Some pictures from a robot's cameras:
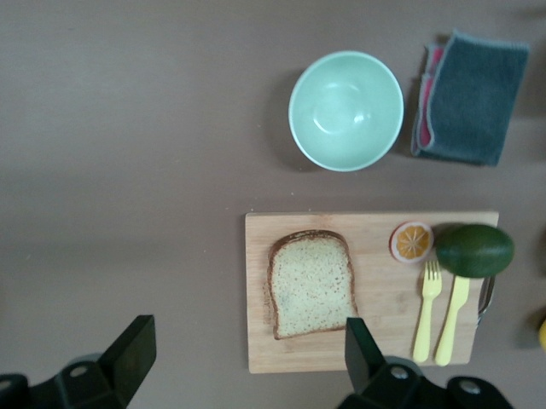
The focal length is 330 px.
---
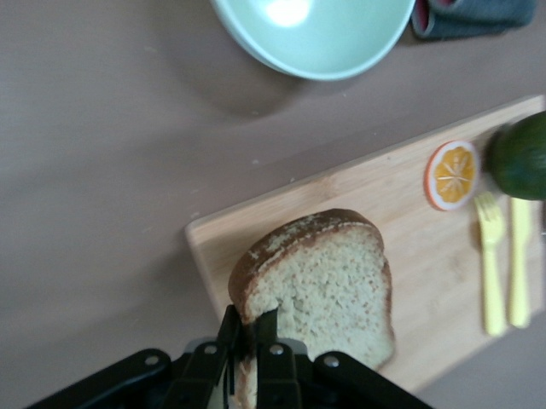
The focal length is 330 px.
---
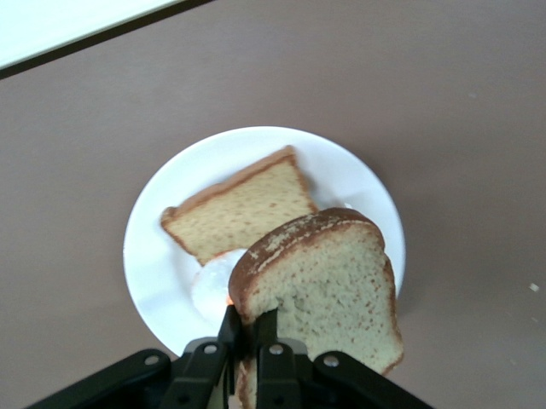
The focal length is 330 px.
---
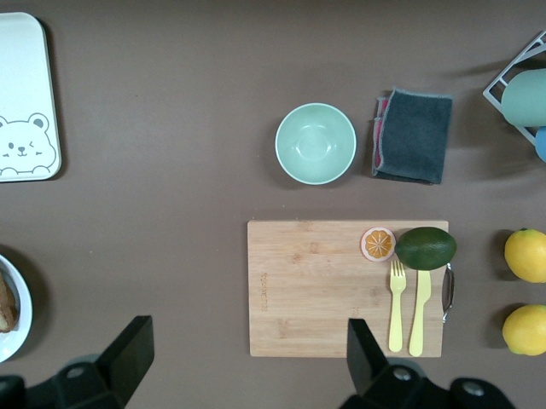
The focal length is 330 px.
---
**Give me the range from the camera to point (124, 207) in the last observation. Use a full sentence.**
The camera is separated from point (124, 207) in the last observation by 566 mm.

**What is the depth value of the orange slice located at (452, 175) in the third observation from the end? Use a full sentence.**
The orange slice located at (452, 175) in the third observation from the end has a depth from the camera of 270 mm.

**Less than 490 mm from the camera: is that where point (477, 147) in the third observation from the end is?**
Yes.

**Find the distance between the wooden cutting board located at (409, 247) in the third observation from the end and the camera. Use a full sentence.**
Judging by eye, the wooden cutting board located at (409, 247) in the third observation from the end is 277 mm from the camera.

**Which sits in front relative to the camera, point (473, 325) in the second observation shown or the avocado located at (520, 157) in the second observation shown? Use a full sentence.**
For point (473, 325) in the second observation shown versus the avocado located at (520, 157) in the second observation shown, closer to the camera is the avocado located at (520, 157) in the second observation shown.

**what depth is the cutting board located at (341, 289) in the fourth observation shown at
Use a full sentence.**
The z-distance from the camera to the cutting board located at (341, 289) in the fourth observation shown is 552 mm.

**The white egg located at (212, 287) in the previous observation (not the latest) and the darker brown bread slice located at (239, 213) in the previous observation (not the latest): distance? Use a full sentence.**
The real-world distance between the white egg located at (212, 287) in the previous observation (not the latest) and the darker brown bread slice located at (239, 213) in the previous observation (not the latest) is approximately 63 mm.

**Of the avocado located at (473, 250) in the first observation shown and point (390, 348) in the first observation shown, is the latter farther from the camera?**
Yes.

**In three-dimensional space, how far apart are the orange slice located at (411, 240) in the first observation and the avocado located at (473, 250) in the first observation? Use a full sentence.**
The orange slice located at (411, 240) in the first observation and the avocado located at (473, 250) in the first observation are 72 mm apart.

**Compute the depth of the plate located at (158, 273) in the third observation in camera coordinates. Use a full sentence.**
Looking through the camera, the plate located at (158, 273) in the third observation is about 267 mm away.

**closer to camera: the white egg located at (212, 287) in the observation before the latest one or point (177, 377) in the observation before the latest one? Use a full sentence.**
Between the white egg located at (212, 287) in the observation before the latest one and point (177, 377) in the observation before the latest one, the one that comes first in depth is point (177, 377) in the observation before the latest one.

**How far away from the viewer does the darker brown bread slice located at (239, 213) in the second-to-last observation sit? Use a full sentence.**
Measured from the camera, the darker brown bread slice located at (239, 213) in the second-to-last observation is 245 mm away.

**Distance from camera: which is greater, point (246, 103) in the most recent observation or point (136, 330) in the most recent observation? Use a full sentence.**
Comparing point (136, 330) in the most recent observation and point (246, 103) in the most recent observation, the more distant object is point (246, 103) in the most recent observation.

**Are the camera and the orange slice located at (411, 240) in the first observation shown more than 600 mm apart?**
No.

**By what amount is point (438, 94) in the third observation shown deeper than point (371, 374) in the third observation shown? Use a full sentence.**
Behind point (371, 374) in the third observation shown, at a greater camera distance, sits point (438, 94) in the third observation shown, by 164 mm.

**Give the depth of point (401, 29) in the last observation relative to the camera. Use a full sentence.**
The camera is separated from point (401, 29) in the last observation by 518 mm.

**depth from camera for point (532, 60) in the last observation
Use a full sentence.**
The camera is separated from point (532, 60) in the last observation by 514 mm.

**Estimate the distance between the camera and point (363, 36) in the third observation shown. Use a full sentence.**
The z-distance from the camera to point (363, 36) in the third observation shown is 255 mm.

